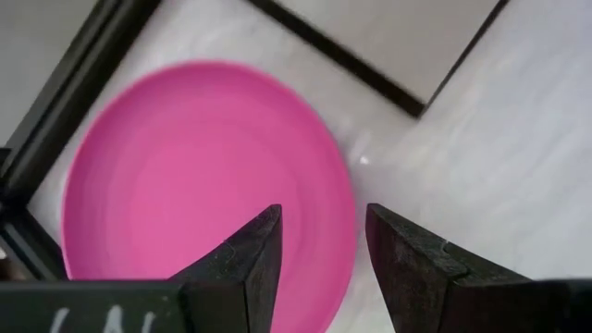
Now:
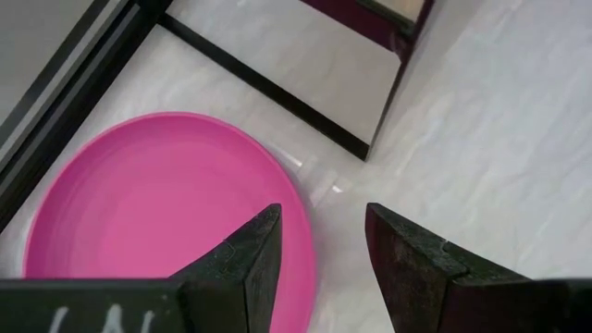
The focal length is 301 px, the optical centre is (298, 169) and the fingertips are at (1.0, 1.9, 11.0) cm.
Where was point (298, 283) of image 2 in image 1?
[336, 251]
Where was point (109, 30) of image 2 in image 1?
out of view
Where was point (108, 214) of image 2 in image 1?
[140, 170]
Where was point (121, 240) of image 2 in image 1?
[153, 198]
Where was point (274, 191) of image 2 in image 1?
[314, 151]
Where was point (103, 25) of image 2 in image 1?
out of view
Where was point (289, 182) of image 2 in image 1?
[331, 143]
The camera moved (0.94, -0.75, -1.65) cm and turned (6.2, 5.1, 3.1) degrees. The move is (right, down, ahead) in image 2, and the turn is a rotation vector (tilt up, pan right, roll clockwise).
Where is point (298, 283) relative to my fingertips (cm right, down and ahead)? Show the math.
In image 1: (336, 251)
Lens distortion: small
With the camera's turn undone = (336, 251) rotated by (-6.2, -5.1, -3.1) degrees = (315, 285)
Parallax in x = 315 - 298 = 17 px
Pixels from centre = 315 - 298 = 17 px
Depth = (focal length · move right - pixels from centre · move ahead) / parallax = (301 · 0.94 - 17 · (-1.65)) / 17 = (282.94 - (-28.05)) / 17 = 310.99 / 17 = 18.3 cm
Right of the camera = (x - centre x) · depth / focal length = (298 - 298) · 18.3 / 301 = 0.0 cm
Down from the camera = (y - centre y) · depth / focal length = (283 - 169) · 18.3 / 301 = 6.9 cm
From the fingertips = (right, down, depth) - fingertips = (0.0, 6.9, 18.3) - (1.0, 1.9, 11.0) = (-1.0, 5.0, 7.3) cm
Would closing now pinch that exact spot? no
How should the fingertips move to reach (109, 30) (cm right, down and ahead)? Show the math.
In image 1: out of view, so can't triangulate
Estimated depth ≈ 23.3 cm
Right of the camera ≈ -14.9 cm
Down from the camera ≈ -11.0 cm
From the fingertips = (right, down, depth) - fingertips = (-14.9, -11.0, 23.3) - (1.0, 1.9, 11.0) = (-15.9, -12.9, 12.3) cm
Would closing now pinch that exact spot? no
